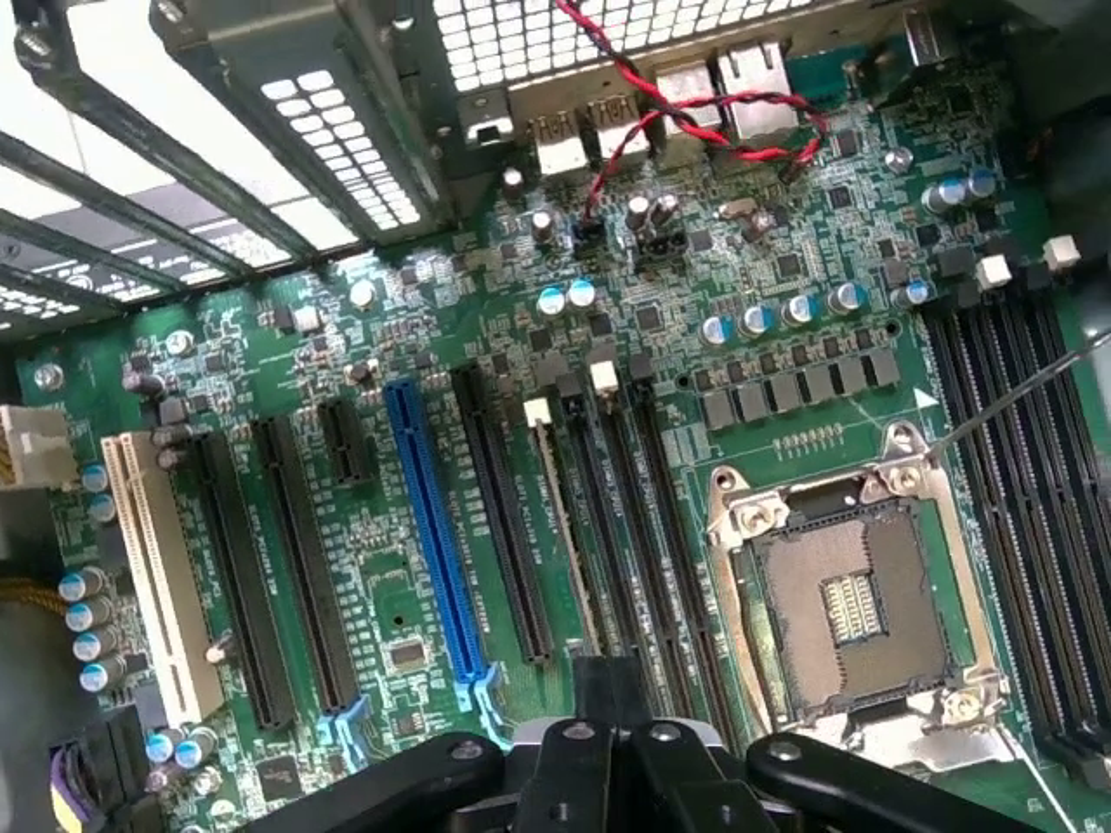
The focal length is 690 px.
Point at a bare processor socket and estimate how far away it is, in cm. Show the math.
Position in the image: (851, 608)
Endpoints: (736, 645), (975, 585)
Apparent size = sqrt((975 - 736)^2 + (645 - 585)^2) = 246 px
Physical size ≈ 7.6 cm
Distance = focal length * physical size / apparent size = 690 * 7.6 / 246 = 21.3 cm
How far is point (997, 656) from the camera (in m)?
0.208
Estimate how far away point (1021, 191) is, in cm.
21.1
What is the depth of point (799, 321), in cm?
20.2
